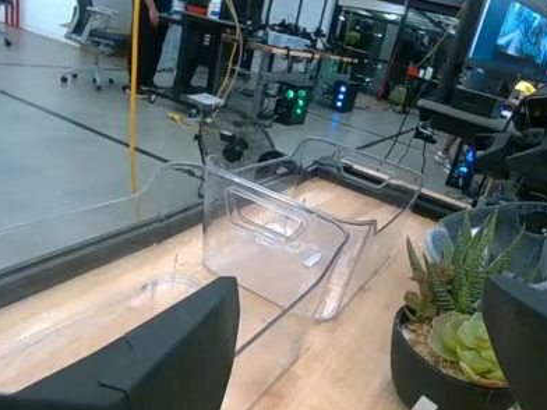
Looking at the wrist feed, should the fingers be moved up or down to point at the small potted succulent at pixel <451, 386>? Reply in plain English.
It's down.
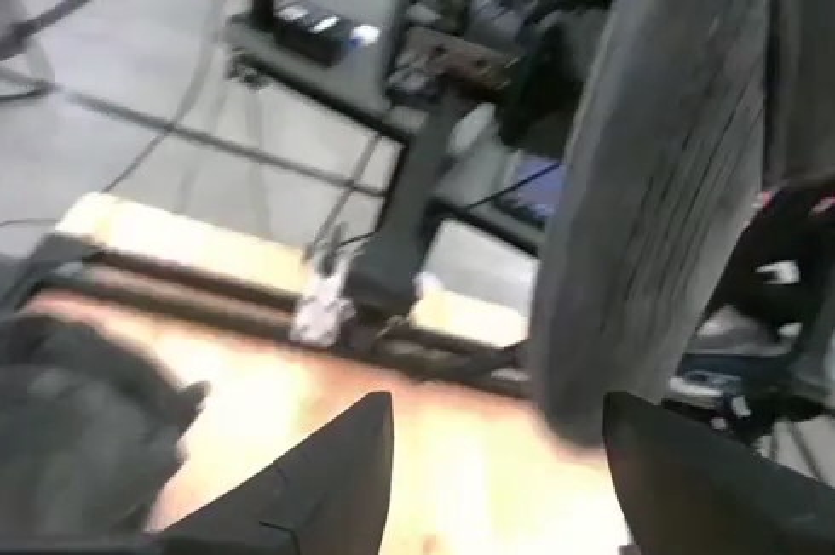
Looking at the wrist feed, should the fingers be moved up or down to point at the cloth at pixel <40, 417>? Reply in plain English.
It's down.
